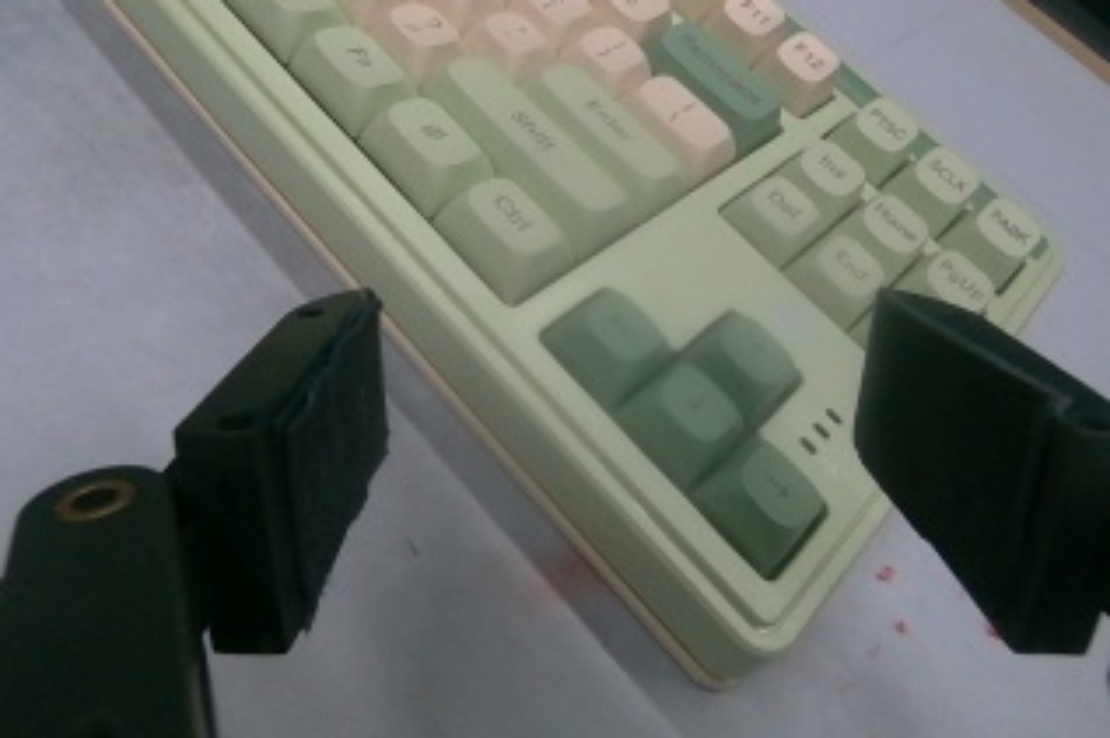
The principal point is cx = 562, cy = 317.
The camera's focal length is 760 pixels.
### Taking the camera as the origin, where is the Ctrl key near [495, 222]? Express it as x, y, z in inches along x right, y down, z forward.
(-0.5, -0.7, 5.5)

